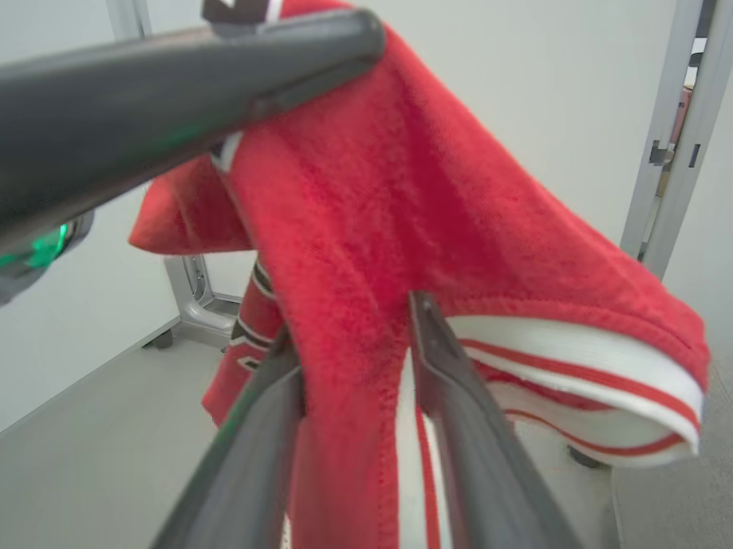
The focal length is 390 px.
(1) Give me the depth of point x=644, y=254. I need it in m.
Solution: about 0.663 metres
(2) Could you tell me how far apart point x=151, y=378 and point x=644, y=254 really are? I need it in m.
Solution: about 1.028 metres
(3) ok so point x=674, y=529 and point x=171, y=334, which one is further away from the camera in this shot
Solution: point x=171, y=334
(4) Which of point x=727, y=276 and point x=659, y=488 is at the greater distance from the camera?
Solution: point x=727, y=276
(5) Who's closer to the camera, point x=650, y=169 or point x=151, y=378?
Solution: point x=650, y=169
(6) Using depth, how far is point x=727, y=276 from point x=171, y=334? I need it in m.
Solution: about 1.157 metres
